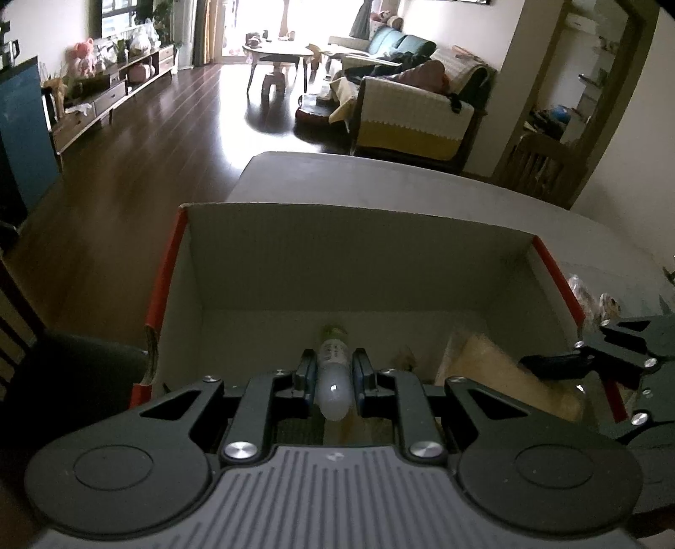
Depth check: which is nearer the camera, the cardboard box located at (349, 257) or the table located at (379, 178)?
The cardboard box
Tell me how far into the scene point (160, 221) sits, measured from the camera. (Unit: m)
1.361 meters
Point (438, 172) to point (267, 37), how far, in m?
3.548 meters
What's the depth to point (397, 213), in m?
0.205 meters
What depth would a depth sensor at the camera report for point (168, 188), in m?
1.523 meters
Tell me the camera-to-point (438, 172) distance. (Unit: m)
0.495 meters
